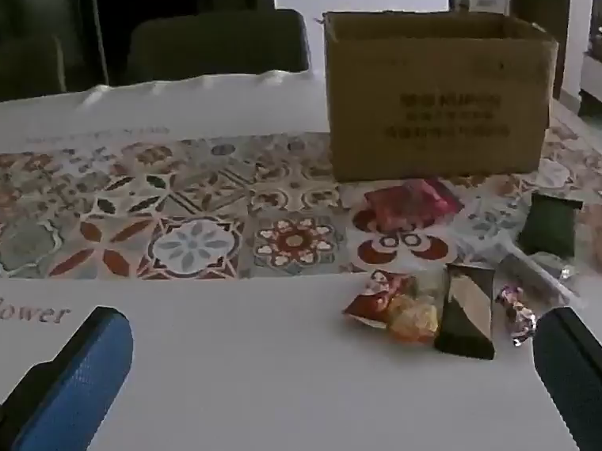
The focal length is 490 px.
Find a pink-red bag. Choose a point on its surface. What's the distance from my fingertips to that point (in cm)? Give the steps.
Where the fingertips would meet: at (331, 299), depth ≈ 13.1 cm
Pink-red bag: at (409, 206), depth ≈ 43.2 cm
Forward = object depth − fingertip depth = 43.2 − 13.1 = 30.1 cm
Right of the fingertips ≈ 6.9 cm
Down from the fingertips ≈ -0.5 cm
Distance = √(forward² + right² + down²) = √(30.1² + 6.9² + (-0.5)²) = 30.9 cm
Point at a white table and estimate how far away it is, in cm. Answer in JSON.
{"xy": [258, 426], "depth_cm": 25.2}
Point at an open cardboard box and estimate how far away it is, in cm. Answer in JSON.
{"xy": [436, 99], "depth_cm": 46.0}
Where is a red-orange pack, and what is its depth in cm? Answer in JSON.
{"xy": [389, 305], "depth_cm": 32.3}
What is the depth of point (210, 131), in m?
0.645
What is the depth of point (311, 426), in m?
0.252
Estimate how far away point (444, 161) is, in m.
0.497
